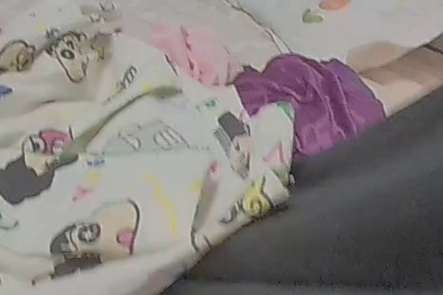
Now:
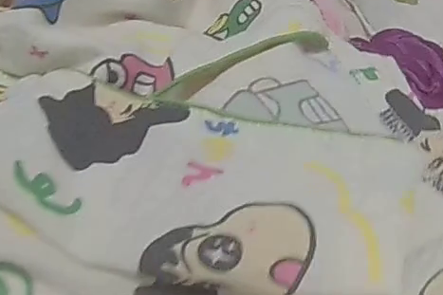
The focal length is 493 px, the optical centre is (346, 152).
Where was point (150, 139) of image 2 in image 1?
[56, 179]
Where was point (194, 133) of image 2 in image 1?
[81, 169]
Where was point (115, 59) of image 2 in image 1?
[35, 134]
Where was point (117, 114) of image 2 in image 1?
[38, 168]
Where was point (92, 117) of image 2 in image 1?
[23, 173]
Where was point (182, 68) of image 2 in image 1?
[77, 131]
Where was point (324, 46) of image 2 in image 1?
[178, 91]
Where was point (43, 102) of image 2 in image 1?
out of view
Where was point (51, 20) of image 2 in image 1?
out of view
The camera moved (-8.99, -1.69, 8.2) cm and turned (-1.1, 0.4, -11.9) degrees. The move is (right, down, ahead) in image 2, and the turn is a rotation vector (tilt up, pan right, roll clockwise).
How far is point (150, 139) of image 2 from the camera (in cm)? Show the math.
In image 1: (56, 179)
Lens distortion: too large to triangulate
Depth by eye ≈ 16.2 cm
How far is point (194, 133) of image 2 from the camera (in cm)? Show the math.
In image 1: (81, 169)
Lens distortion: too large to triangulate
Depth by eye ≈ 16.7 cm
